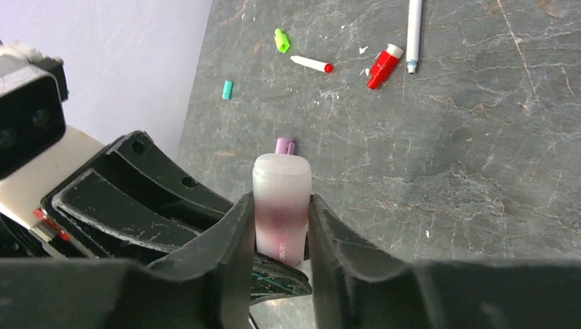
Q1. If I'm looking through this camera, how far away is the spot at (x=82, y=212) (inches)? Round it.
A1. Approximately 6 in.

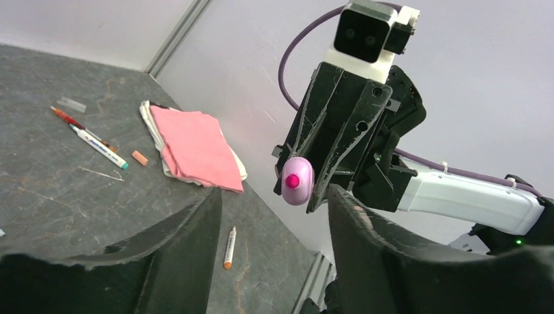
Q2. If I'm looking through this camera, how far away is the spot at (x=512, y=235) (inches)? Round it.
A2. Approximately 15 in.

